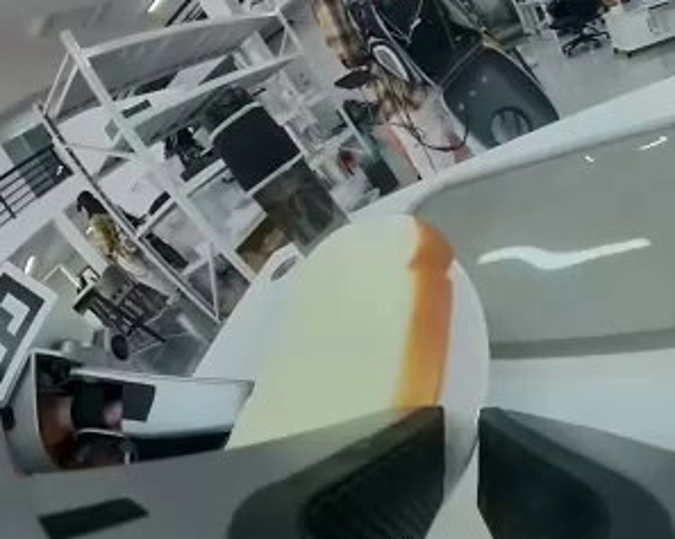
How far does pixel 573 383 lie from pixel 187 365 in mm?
2415

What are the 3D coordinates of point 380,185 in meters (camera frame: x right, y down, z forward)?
(0.362, -0.749, 3.032)

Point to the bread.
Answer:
[337,335]

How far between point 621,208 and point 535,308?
0.376ft

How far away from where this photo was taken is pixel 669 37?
1.736 m

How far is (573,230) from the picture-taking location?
224mm

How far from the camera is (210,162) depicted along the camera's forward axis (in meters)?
1.951

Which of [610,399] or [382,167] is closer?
[610,399]

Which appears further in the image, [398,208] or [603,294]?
[398,208]

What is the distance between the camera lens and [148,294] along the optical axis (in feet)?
14.715

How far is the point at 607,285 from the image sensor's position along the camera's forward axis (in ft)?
0.564

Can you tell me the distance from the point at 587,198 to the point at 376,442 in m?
0.272

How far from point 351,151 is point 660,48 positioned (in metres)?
3.330

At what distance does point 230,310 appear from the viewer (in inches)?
92.48

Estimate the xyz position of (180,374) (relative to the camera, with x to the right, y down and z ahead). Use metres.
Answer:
(-0.997, 0.642, 2.206)

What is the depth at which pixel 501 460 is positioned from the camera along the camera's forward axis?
0.081 meters

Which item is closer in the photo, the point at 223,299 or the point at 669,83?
the point at 669,83

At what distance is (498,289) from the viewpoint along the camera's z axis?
0.789 feet
